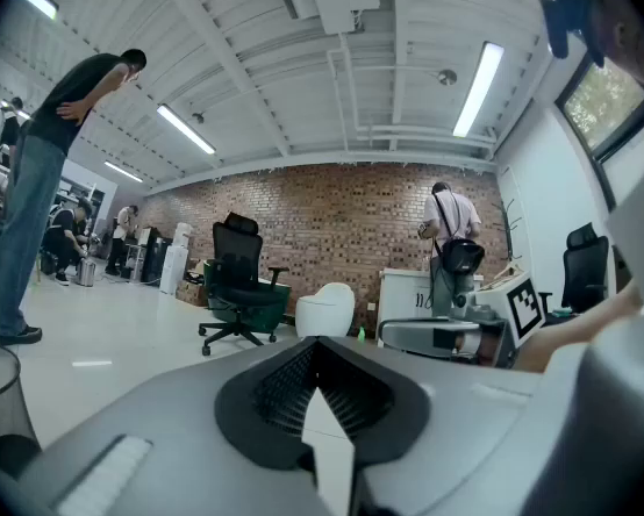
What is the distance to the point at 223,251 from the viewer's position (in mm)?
1412

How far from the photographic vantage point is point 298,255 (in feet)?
7.85

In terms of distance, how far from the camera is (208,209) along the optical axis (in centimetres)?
300.4

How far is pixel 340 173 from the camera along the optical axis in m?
2.49

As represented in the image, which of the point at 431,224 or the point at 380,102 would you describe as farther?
the point at 380,102

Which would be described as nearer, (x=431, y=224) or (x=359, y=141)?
(x=431, y=224)

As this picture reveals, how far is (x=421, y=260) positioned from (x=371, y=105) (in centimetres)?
212.1

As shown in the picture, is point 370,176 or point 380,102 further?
point 370,176

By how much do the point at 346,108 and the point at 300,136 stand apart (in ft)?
3.16

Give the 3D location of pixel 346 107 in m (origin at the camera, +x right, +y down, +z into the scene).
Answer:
(0.343, -2.018, 1.896)

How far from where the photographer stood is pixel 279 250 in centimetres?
247.3

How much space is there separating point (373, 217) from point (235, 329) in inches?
79.56

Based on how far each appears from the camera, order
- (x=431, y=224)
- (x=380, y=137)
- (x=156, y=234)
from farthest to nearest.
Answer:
1. (x=156, y=234)
2. (x=380, y=137)
3. (x=431, y=224)

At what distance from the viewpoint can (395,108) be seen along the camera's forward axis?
1647mm

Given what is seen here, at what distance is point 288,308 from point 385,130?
282.5cm

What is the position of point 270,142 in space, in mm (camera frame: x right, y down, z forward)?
(-926, -2081, 2729)

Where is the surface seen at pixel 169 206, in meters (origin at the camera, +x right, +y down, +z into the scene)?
(-3.813, -1.278, 3.435)

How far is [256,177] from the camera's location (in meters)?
2.86

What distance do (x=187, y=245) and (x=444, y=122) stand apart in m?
4.65

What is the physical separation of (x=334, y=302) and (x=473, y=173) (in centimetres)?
281.7

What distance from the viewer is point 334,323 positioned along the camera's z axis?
154.4cm

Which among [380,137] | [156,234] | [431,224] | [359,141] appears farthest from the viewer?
[156,234]

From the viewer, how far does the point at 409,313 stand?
1.51m
